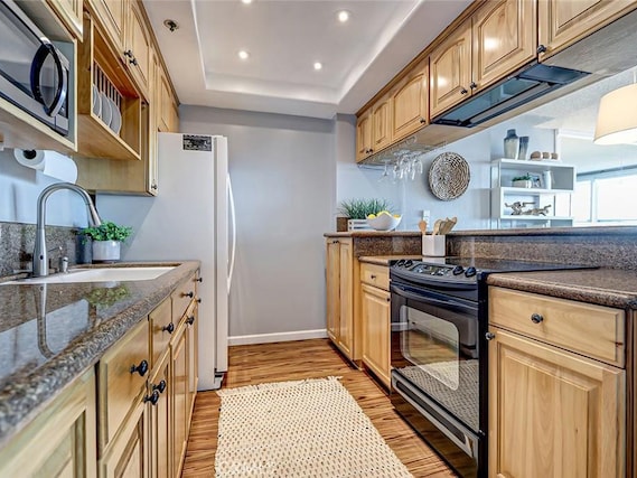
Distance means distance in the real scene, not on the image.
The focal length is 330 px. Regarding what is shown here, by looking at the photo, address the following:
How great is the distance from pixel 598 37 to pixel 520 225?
2.53 meters

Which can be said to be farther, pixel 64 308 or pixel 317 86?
pixel 317 86

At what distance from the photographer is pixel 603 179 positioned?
3.17 m

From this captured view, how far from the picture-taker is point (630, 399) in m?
0.84

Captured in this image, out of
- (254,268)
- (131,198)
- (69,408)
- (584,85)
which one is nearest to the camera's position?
(69,408)

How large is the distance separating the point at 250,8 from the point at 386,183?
6.61 feet

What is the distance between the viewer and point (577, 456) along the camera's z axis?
968mm

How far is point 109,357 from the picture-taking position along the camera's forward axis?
0.63m

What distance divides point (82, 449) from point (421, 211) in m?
3.37

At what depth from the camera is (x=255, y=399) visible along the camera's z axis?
2.20 meters

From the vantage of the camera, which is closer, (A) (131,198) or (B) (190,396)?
(B) (190,396)

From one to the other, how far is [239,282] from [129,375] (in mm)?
2633

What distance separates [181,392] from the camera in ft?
4.89

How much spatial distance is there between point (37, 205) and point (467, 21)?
2409 mm

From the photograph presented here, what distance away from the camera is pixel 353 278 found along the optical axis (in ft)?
8.79

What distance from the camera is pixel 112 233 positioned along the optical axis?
79.8 inches

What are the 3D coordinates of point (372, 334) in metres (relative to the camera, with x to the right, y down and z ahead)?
(0.40, 0.70, 2.44)

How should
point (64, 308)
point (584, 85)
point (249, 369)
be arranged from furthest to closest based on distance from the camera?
1. point (249, 369)
2. point (584, 85)
3. point (64, 308)

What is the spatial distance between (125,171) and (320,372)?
2002 mm

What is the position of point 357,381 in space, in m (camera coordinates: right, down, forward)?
(0.30, 1.06, 2.46)

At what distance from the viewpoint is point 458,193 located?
352 centimetres

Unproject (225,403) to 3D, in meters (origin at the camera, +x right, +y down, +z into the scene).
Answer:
(-0.60, 1.07, 2.15)

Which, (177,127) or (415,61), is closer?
(415,61)
